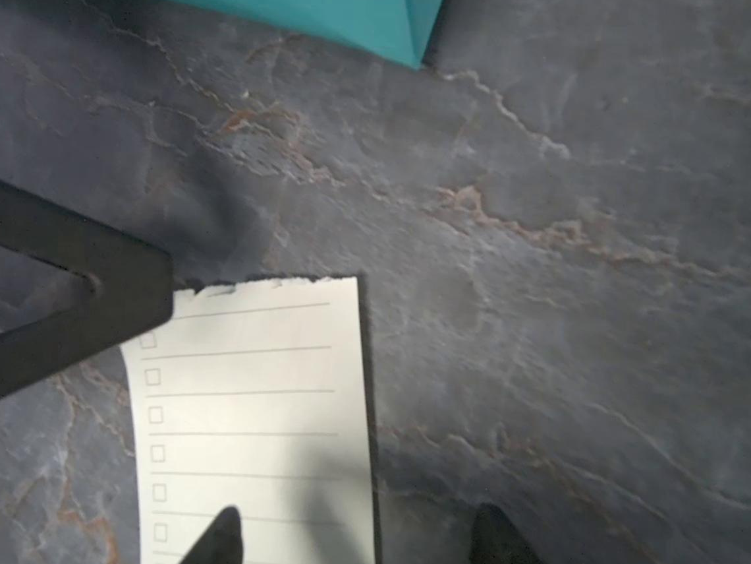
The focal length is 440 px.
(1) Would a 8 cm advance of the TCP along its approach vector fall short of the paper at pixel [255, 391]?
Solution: No.
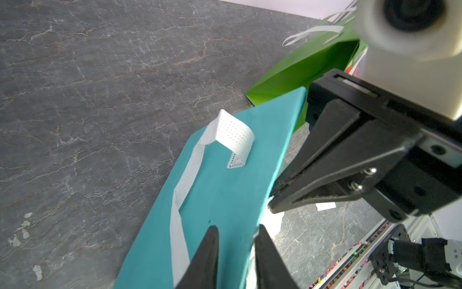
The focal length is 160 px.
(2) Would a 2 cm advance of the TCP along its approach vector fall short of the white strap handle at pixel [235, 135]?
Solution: Yes.
